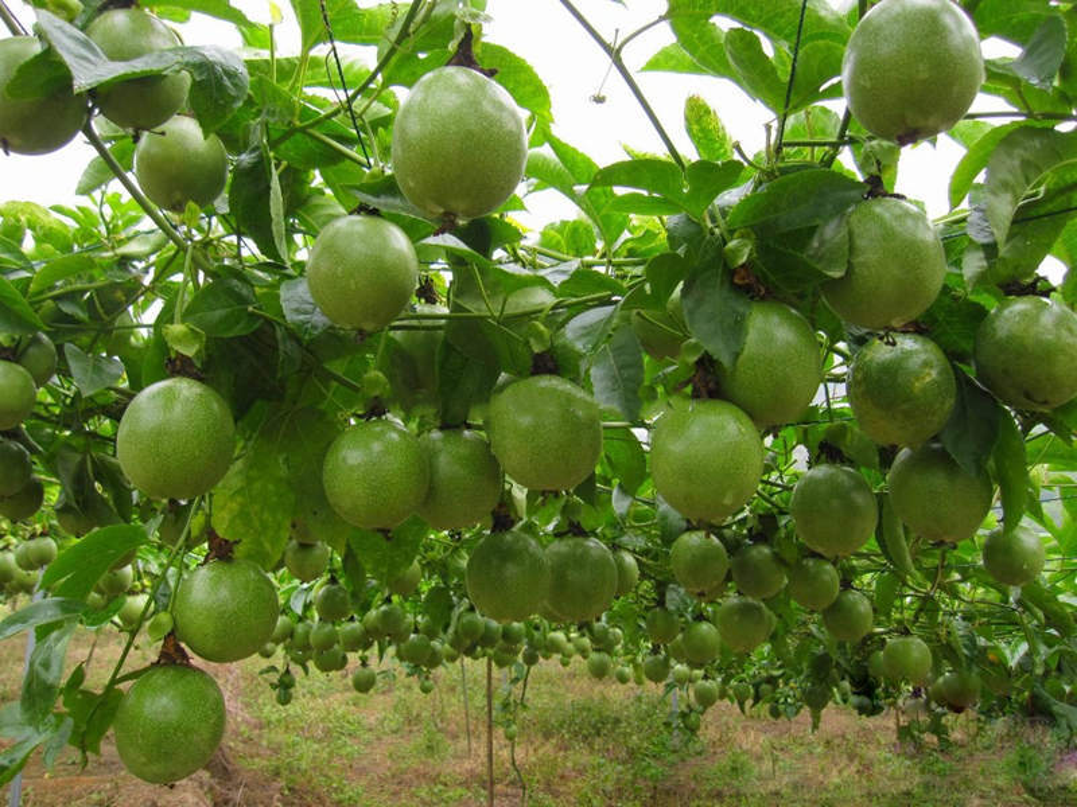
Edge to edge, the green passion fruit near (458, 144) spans 6 centimeters.
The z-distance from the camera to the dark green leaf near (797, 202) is 54 centimeters.
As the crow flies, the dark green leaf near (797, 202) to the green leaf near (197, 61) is 29 centimeters.
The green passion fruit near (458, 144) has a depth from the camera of 51 centimeters.
